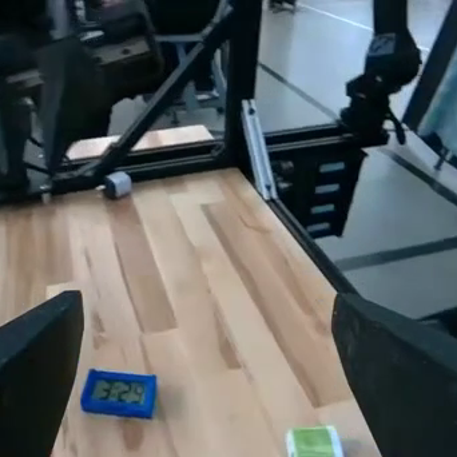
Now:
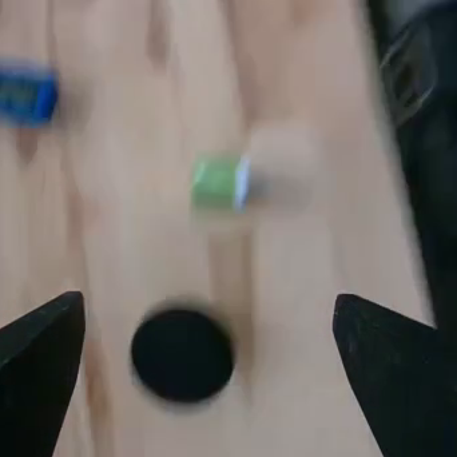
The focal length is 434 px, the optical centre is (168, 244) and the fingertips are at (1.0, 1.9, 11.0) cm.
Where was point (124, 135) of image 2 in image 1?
[217, 422]
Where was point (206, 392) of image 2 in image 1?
out of view
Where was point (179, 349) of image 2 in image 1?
out of view
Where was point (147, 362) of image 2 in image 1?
out of view
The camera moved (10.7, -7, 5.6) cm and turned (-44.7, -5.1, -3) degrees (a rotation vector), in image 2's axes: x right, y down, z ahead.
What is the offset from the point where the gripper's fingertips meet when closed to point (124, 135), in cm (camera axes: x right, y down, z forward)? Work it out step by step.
Match in image 1: (217, 422)
Lens distortion: small
Corrected for the turn = (217, 422) rotated by (44.7, 5.1, 3) degrees = (258, 69)
Disparity in x = 258 - 124 = 134 px
Pixels from centre = 258 - 168 = 90 px
Depth = (focal length · move right - pixels from centre · move ahead) / disparity = (434 · 10.7 - 90 · 5.6) / 134 = (4643.8 - 504) / 134 = 4139.8 / 134 = 30.9 cm
Right of the camera = (x - centre x) · depth / focal length = (124 - 168) · 30.9 / 434 = -3.1 cm
Down from the camera = (y - centre y) · depth / focal length = (135 - 244) · 30.9 / 434 = -7.8 cm
From the fingertips = (right, down, depth) - fingertips = (-3.1, -7.8, 30.9) - (1.0, 1.9, 11.0) = (-4.1, -9.7, 19.9) cm
Between the fingers? no
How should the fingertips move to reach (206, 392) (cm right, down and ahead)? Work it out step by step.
Match in image 1: out of view, so can't triangulate
Estimated depth ≈ 18.5 cm
Right of the camera = (x - centre x) · depth / focal length = (206 - 168) · 18.5 / 434 = 1.6 cm
Down from the camera = (y - centre y) · depth / focal length = (392 - 244) · 18.5 / 434 = 6.3 cm
From the fingertips = (right, down, depth) - fingertips = (1.6, 6.3, 18.5) - (1.0, 1.9, 11.0) = (0.6, 4.4, 7.5) cm
Between the fingers? no
